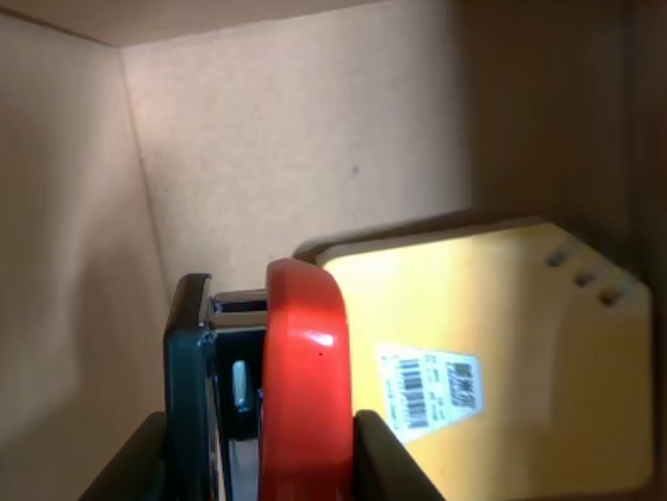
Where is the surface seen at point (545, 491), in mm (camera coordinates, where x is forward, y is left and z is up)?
(164, -59, -68)

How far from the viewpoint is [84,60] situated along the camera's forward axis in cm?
12.2

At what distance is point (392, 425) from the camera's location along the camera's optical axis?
0.515ft

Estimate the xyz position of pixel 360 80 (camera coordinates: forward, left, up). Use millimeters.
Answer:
(148, -7, 45)

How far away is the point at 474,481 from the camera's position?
162 mm

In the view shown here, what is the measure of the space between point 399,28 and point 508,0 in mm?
27

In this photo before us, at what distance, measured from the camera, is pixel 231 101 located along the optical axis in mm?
148

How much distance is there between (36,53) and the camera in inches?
3.96

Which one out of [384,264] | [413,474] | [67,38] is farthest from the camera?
[384,264]

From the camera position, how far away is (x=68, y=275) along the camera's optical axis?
0.343 ft

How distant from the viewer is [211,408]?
7.6 centimetres

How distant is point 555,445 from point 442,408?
3.3 centimetres

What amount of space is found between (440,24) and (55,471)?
13.5 cm

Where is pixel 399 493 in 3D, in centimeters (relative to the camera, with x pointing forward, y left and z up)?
(6.8, -0.8, -2.9)

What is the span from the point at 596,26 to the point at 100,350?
14.3 cm

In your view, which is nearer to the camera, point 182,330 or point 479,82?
point 182,330

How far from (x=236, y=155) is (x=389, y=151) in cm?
4.2

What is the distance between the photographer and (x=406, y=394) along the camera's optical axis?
0.154 metres

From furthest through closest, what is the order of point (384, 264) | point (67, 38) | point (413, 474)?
1. point (384, 264)
2. point (67, 38)
3. point (413, 474)

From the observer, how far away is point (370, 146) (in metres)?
0.152

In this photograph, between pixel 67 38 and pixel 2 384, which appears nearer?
pixel 2 384

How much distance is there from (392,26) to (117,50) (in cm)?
7.4
